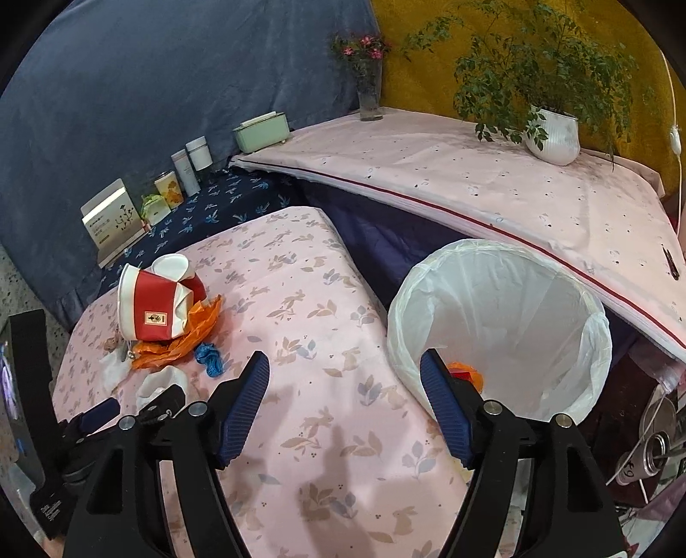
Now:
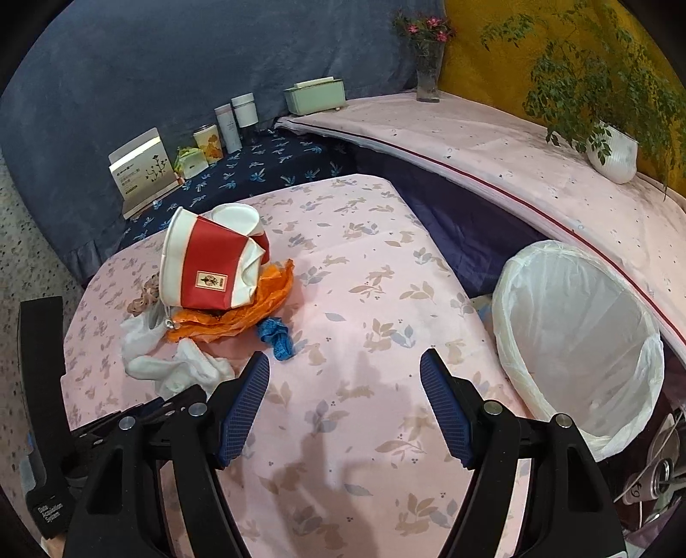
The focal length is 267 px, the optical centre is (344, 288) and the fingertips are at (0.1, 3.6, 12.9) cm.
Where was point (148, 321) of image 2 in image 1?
[120, 355]
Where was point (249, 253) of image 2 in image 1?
[178, 294]
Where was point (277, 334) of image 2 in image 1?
[209, 356]
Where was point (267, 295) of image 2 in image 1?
[195, 326]
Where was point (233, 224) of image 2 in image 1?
[168, 272]
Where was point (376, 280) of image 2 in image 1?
[289, 304]
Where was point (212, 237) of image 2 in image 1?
[151, 284]
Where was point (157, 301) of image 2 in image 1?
[124, 338]
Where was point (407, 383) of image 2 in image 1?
[308, 389]
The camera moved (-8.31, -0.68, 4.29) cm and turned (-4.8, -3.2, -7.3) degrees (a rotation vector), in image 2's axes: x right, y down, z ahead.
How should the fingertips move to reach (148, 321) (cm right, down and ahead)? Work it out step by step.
Match in image 1: (120, 355)
Lens distortion: too large to triangulate
Depth ~ 25.6 cm
Right of the camera ~ -23.7 cm
Down from the camera ~ 3.9 cm
Offset = (right, down, depth) - fingertips = (-23.7, 3.9, 25.6) - (0.1, 3.6, 12.9) = (-23.8, 0.3, 12.7) cm
Would the fingertips close on that exact spot? no
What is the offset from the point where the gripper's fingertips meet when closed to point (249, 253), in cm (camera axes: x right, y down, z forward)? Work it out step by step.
Match in image 1: (178, 294)
Lens distortion: too large to triangulate
Depth ~ 21.1 cm
Right of the camera ~ -7.9 cm
Down from the camera ~ -3.0 cm
Offset = (right, down, depth) - fingertips = (-7.9, -3.0, 21.1) - (0.1, 3.6, 12.9) = (-8.0, -6.6, 8.2) cm
Would the fingertips close on that exact spot? no
